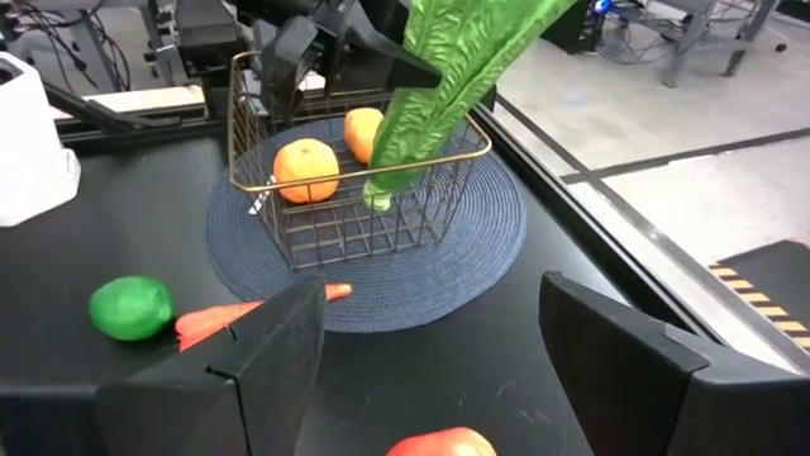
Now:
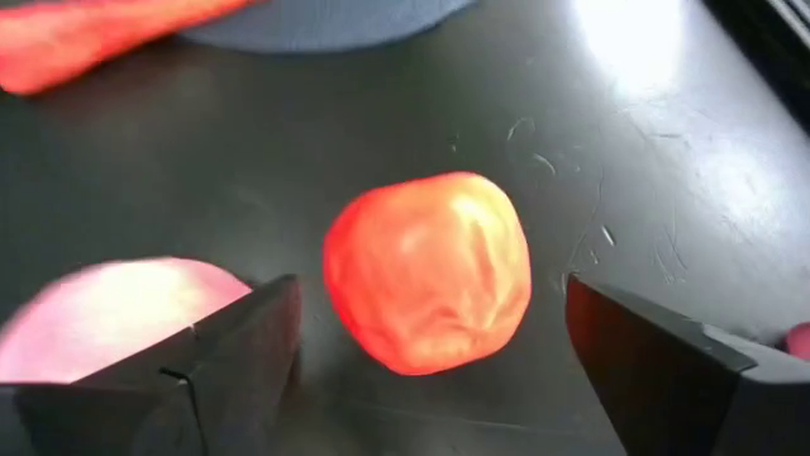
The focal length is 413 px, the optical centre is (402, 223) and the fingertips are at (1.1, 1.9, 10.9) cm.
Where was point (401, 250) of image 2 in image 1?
out of view
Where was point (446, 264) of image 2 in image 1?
out of view
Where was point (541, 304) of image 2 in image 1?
out of view
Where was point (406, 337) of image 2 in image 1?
out of view
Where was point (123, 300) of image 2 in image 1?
out of view
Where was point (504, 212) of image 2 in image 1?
[485, 453]
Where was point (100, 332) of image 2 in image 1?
out of view
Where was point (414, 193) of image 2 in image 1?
[432, 441]
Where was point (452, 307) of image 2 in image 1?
out of view
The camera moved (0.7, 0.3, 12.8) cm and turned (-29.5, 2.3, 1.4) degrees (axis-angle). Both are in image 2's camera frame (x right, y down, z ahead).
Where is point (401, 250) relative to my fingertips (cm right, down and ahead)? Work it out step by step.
Same point in image 1: out of view, so can't triangulate
Depth ≈ 12.2 cm
Right of the camera = (x - centre x) · depth / focal length = (401 - 402) · 12.2 / 413 = 0.0 cm
Down from the camera = (y - centre y) · depth / focal length = (250 - 223) · 12.2 / 413 = 0.8 cm
Offset = (right, down, depth) - fingertips = (0.0, 0.8, 12.2) - (1.1, 1.9, 10.9) = (-1.1, -1.1, 1.3) cm
If I closed now, would that point be between the fingertips? no
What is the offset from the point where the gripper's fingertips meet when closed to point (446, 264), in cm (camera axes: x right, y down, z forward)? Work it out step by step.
Same point in image 1: out of view, so can't triangulate
Depth ≈ 12.1 cm
Right of the camera = (x - centre x) · depth / focal length = (446 - 402) · 12.1 / 413 = 1.3 cm
Down from the camera = (y - centre y) · depth / focal length = (264 - 223) · 12.1 / 413 = 1.2 cm
Offset = (right, down, depth) - fingertips = (1.3, 1.2, 12.1) - (1.1, 1.9, 10.9) = (0.2, -0.7, 1.2) cm
If I closed now, would that point be between the fingertips? maybe
